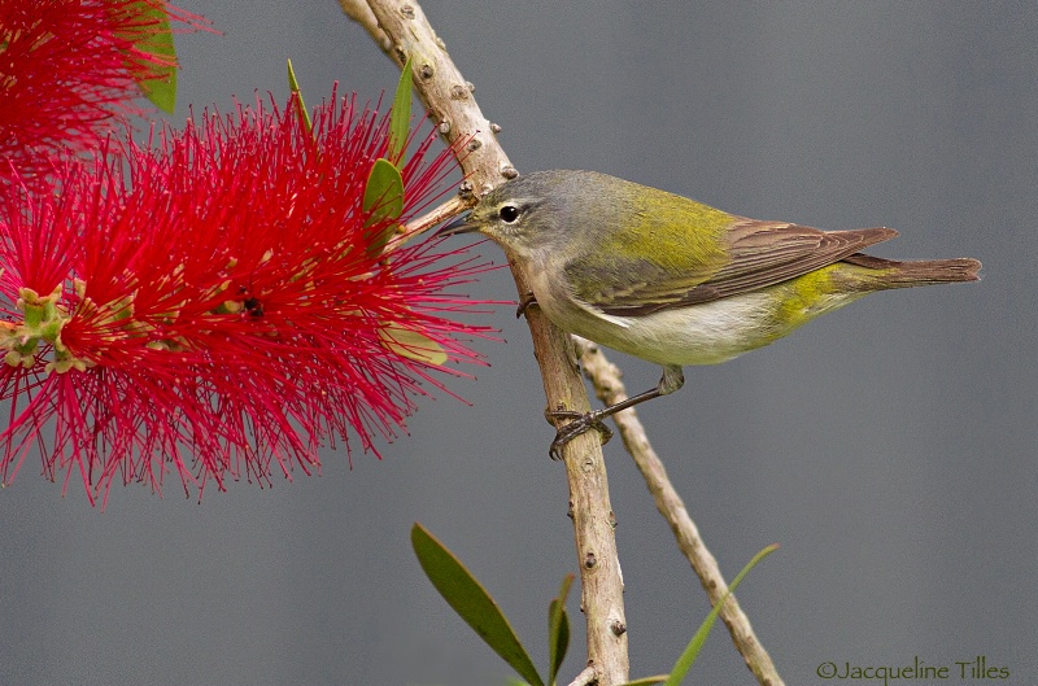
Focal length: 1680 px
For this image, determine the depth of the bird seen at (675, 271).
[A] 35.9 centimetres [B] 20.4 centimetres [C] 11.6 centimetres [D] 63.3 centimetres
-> A
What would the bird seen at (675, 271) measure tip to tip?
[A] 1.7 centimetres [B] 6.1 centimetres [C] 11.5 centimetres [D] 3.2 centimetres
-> C
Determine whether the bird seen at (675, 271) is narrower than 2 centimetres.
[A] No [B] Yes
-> A
